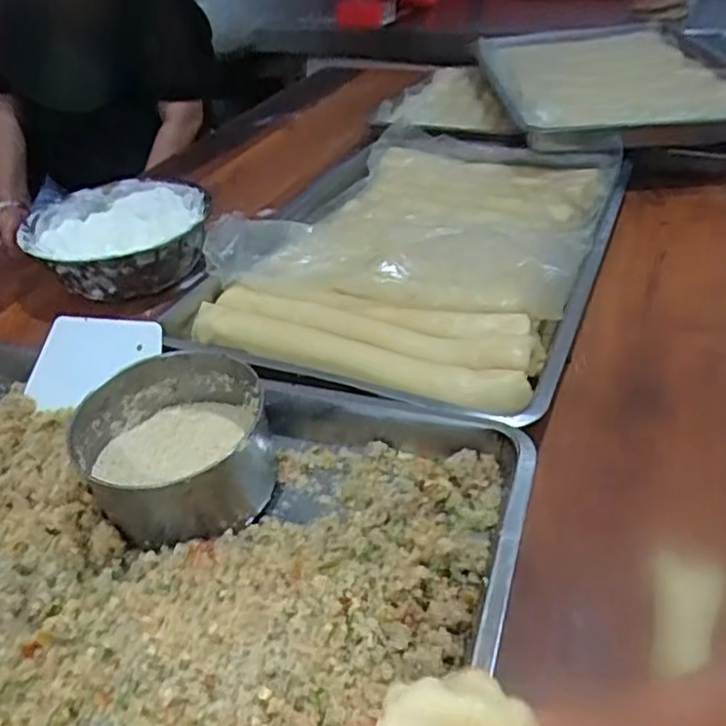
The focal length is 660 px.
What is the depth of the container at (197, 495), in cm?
49.2
